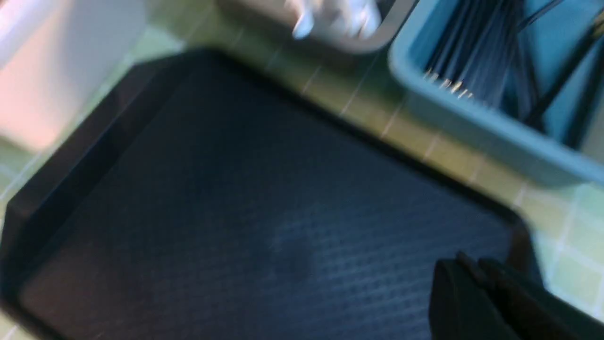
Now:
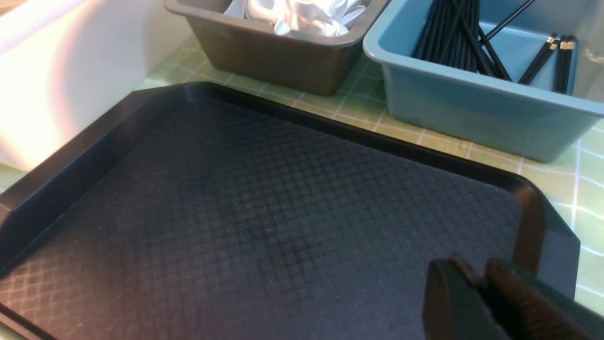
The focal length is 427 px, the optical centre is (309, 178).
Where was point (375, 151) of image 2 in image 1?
[383, 160]
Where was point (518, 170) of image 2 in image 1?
[518, 198]
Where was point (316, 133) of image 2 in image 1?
[325, 131]
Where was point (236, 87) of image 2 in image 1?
[242, 58]
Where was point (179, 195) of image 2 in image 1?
[186, 197]
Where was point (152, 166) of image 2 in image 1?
[157, 157]
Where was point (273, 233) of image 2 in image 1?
[278, 248]
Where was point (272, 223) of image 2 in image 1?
[277, 237]
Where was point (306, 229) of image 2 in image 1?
[309, 247]
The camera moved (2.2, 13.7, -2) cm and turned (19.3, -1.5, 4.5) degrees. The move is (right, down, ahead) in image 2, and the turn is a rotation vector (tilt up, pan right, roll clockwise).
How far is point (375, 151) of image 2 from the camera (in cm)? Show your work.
Match in image 1: (383, 160)
Lens distortion: small
Without the rotation = (383, 160) rotated by (-19.3, 1.5, -4.5) degrees = (402, 301)
Shift in y = 301 - 151 = 150 px
Pixels from centre = 301 - 178 = 123 px
Depth = (focal length × move down - pixels from centre × move ahead) / shift = (427 × 13.7 - 123 × (-2)) / 150 = (5849.9 - (-246)) / 150 = 6095.9 / 150 = 40.6 cm
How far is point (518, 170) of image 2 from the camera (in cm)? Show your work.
Match in image 1: (518, 198)
Lens distortion: small
Without the rotation = (518, 198) rotated by (-19.3, 1.5, -4.5) degrees = (554, 332)
Shift in y = 332 - 170 = 162 px
Pixels from centre = 332 - 178 = 154 px
Depth = (focal length × move down - pixels from centre × move ahead) / shift = (427 × 13.7 - 154 × (-2)) / 162 = (5849.9 - (-308)) / 162 = 6157.9 / 162 = 38.0 cm
